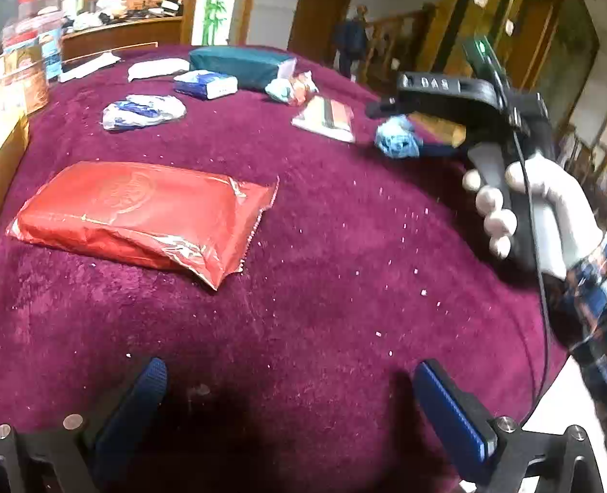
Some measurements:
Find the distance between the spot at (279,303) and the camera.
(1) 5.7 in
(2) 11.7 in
(1) 5.7 in
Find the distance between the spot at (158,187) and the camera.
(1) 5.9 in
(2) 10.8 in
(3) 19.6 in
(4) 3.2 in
(1) 5.9 in
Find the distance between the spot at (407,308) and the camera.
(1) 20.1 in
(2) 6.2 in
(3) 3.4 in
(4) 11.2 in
(2) 6.2 in
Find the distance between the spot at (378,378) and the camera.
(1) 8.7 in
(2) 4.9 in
(2) 4.9 in
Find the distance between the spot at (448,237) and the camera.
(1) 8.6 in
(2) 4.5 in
(1) 8.6 in
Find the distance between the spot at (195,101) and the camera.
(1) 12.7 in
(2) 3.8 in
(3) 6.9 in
(1) 12.7 in
